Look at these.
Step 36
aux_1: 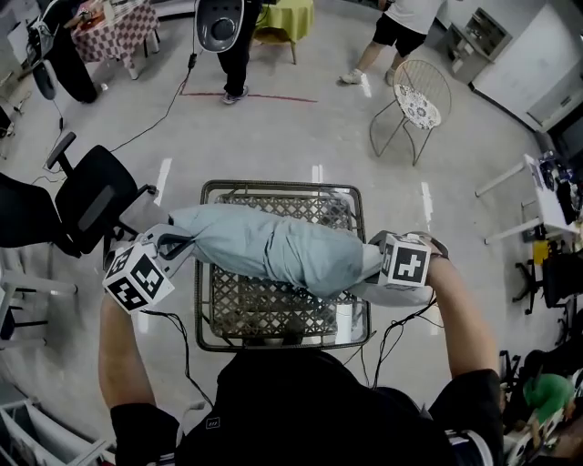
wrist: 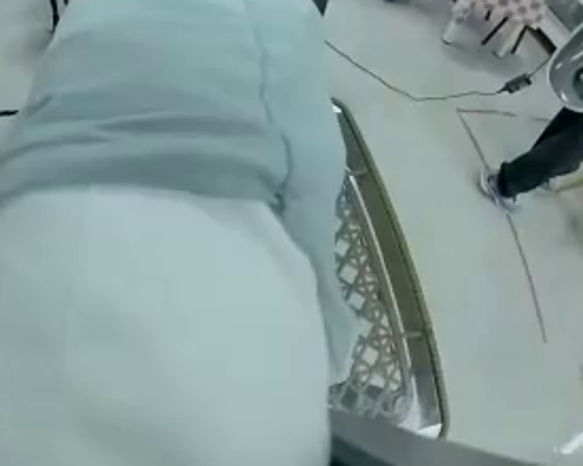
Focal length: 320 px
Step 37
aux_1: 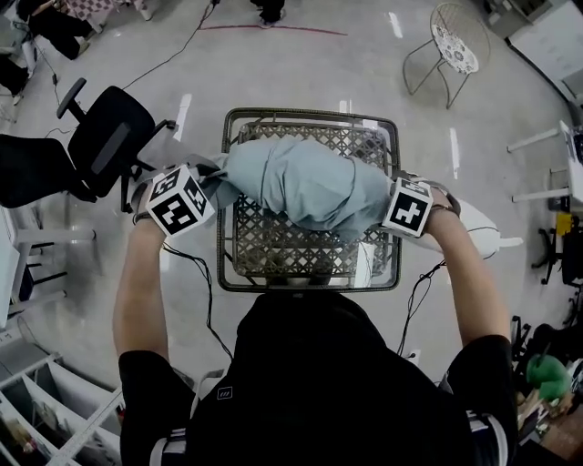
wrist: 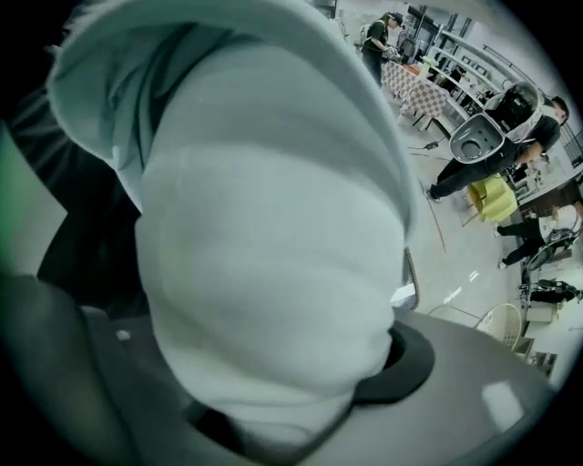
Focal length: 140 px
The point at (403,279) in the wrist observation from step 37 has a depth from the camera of 34 centimetres.
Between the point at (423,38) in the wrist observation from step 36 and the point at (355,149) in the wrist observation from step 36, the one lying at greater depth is the point at (423,38) in the wrist observation from step 36.
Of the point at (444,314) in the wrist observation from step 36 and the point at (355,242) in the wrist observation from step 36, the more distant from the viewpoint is the point at (444,314) in the wrist observation from step 36.
